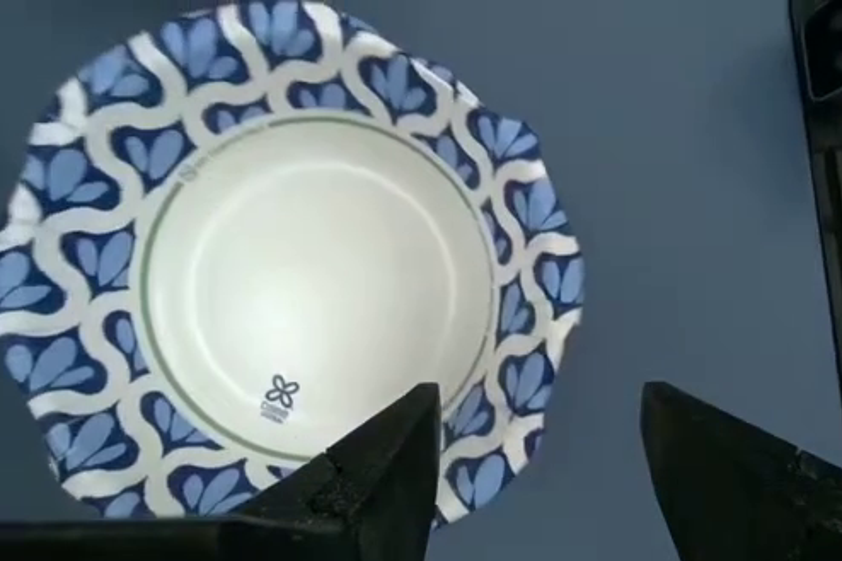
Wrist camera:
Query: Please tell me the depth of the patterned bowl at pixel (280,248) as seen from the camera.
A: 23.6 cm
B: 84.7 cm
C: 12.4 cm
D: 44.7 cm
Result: A: 23.6 cm
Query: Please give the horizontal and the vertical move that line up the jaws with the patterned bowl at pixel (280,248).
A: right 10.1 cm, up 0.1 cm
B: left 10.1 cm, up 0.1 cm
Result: B: left 10.1 cm, up 0.1 cm
